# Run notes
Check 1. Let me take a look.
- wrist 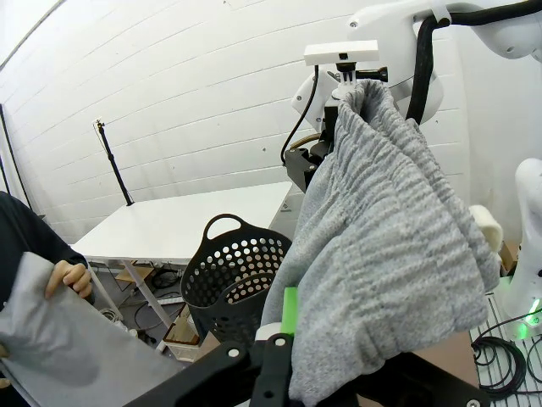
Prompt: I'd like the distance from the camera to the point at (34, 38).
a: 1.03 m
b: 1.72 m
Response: b

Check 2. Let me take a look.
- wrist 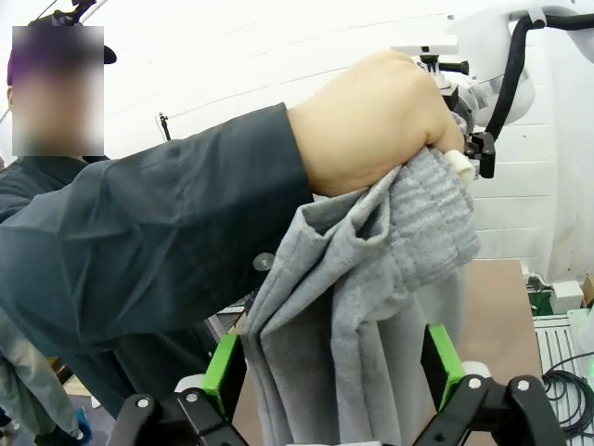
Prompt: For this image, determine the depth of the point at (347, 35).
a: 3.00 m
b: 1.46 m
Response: b

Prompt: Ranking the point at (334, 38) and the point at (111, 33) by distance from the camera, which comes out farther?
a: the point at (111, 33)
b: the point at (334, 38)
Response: a

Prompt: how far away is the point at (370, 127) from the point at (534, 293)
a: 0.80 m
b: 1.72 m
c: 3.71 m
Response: b

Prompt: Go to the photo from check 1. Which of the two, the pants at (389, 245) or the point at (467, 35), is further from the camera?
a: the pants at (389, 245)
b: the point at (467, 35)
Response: b

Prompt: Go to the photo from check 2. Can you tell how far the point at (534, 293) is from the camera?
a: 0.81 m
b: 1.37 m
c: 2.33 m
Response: b

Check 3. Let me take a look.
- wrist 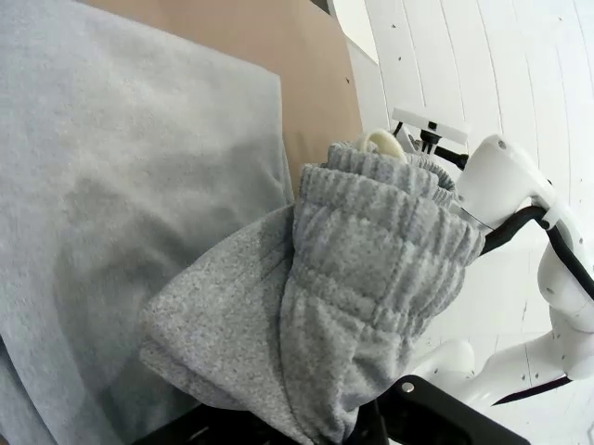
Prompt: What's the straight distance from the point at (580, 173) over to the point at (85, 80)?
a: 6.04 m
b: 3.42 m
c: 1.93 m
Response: c

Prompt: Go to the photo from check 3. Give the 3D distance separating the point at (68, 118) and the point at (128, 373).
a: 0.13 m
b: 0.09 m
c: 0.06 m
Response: a

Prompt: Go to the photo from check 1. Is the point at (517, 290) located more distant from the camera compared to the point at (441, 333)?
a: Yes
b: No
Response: a

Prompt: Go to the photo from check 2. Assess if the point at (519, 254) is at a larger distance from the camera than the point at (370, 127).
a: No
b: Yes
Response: b

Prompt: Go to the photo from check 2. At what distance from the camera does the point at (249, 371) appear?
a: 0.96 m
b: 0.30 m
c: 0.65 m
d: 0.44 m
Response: c

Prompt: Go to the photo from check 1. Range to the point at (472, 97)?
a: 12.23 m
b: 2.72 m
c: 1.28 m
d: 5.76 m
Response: c

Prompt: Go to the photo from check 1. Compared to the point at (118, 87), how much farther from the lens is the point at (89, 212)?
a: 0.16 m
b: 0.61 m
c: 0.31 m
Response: b

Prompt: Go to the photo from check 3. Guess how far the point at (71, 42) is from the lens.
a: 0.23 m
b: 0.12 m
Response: b

